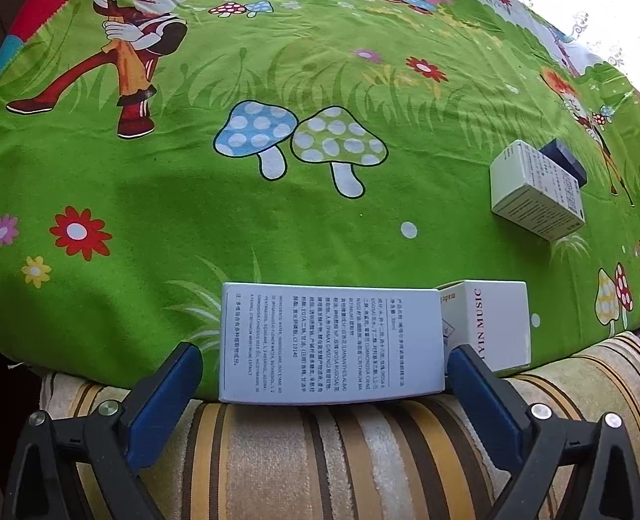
(1) Compute the norm of the vector from point x=488, y=427 to point x=532, y=65.
A. 51 centimeters
B. 80 centimeters
Solution: A
(2) Depth of point x=532, y=65 from the viewer?
A. 31 centimeters
B. 9 centimeters
C. 16 centimeters
D. 5 centimeters
Solution: A
(3) Is it the case that point x=509, y=104 lies farther from the camera than point x=337, y=509?
A. No
B. Yes
Solution: B
(4) How far does point x=339, y=353 lie from the point of view of this shot?
A. 10 centimeters
B. 5 centimeters
C. 2 centimeters
Solution: A
(5) Looking at this photo, what's the depth of point x=251, y=413?
A. 3 centimeters
B. 23 centimeters
C. 5 centimeters
D. 11 centimeters
Solution: D
(6) For this photo, is point x=454, y=181 or point x=488, y=427 closer to the camera?
A. point x=454, y=181
B. point x=488, y=427
Solution: B
